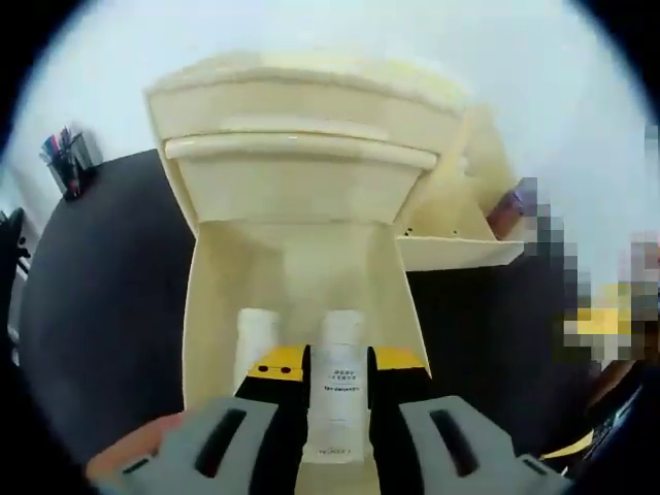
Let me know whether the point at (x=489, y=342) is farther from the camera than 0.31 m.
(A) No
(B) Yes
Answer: (A) No
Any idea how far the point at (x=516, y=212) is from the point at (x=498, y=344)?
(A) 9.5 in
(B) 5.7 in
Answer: (B) 5.7 in
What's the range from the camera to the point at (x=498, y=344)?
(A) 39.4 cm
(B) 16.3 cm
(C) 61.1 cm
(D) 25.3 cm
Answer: (B) 16.3 cm
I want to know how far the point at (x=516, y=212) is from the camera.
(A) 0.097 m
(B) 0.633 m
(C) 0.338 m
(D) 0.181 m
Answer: (D) 0.181 m
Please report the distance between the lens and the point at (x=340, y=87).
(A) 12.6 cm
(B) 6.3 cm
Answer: (B) 6.3 cm
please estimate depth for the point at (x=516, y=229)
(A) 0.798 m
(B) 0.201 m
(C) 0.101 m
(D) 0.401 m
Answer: (B) 0.201 m
